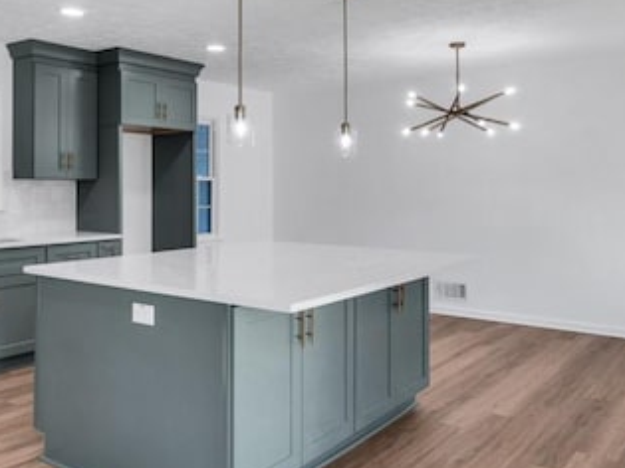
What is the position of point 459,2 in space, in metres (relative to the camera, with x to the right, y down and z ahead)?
(0.91, -1.47, 4.13)

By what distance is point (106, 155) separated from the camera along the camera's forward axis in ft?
17.5

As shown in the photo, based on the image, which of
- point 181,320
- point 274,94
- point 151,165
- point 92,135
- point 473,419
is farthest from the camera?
point 274,94

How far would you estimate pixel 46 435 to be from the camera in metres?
3.08

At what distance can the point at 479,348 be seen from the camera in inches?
219

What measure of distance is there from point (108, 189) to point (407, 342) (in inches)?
113

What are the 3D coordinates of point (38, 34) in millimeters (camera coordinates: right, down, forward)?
(-2084, -1516, 4640)

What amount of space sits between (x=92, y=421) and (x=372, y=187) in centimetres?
486

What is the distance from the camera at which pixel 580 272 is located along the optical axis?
6172 millimetres

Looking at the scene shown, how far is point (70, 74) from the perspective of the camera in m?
5.14

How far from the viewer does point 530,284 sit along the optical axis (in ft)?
21.1

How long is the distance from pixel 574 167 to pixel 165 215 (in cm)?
382

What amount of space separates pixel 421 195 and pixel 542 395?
9.70 feet

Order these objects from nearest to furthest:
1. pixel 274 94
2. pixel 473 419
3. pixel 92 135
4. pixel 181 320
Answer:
pixel 181 320 < pixel 473 419 < pixel 92 135 < pixel 274 94

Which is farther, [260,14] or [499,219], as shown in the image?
[499,219]

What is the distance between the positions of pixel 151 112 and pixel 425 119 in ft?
9.49

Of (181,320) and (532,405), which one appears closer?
(181,320)

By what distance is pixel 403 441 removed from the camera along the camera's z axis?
3593 millimetres

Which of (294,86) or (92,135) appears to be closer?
(92,135)

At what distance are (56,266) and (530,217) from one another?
4.69m

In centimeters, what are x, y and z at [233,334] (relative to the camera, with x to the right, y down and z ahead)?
(-31, 38, 249)

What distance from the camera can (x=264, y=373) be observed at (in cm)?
269

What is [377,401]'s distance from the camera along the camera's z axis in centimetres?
356
